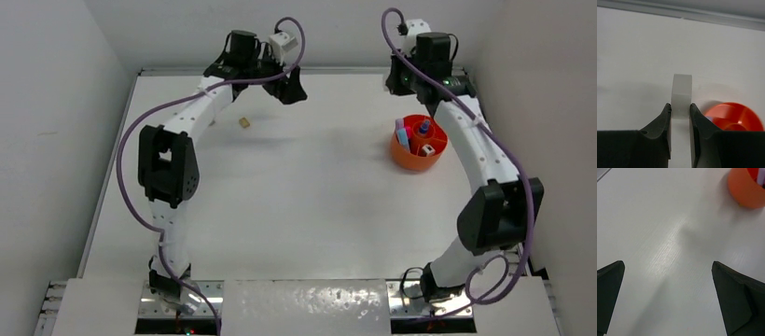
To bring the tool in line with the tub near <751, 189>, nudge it right.
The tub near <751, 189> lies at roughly 0.340 meters from the camera.
